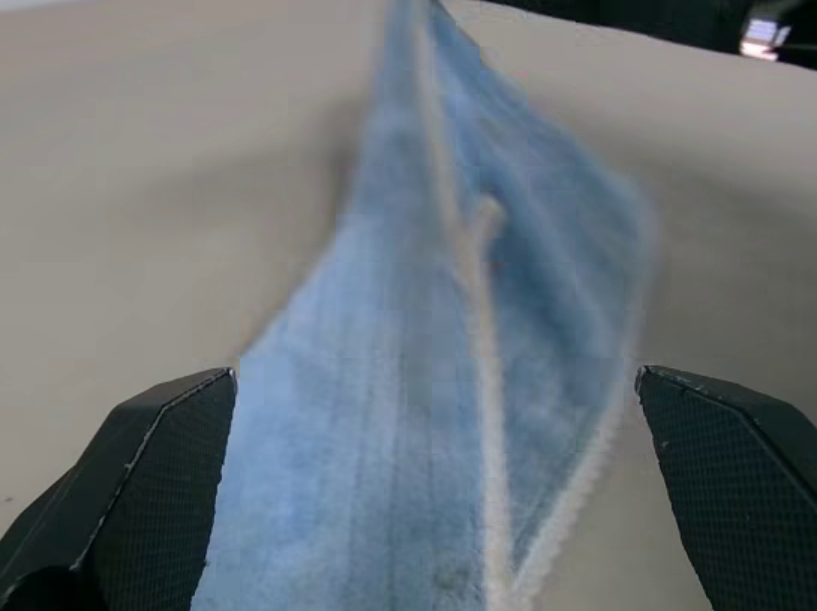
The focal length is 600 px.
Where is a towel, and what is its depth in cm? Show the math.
Location: (432, 390)
Endpoints: (270, 325), (604, 452)
Apparent size = √((604 − 270)² + (452 − 325)²) = 357 px
Physical size ≈ 12.9 cm
Depth = focal length × physical size / apparent size = 600 × 12.9 / 357 = 21.7 cm
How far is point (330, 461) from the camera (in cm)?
18.0
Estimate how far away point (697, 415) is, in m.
0.085
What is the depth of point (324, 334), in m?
0.222
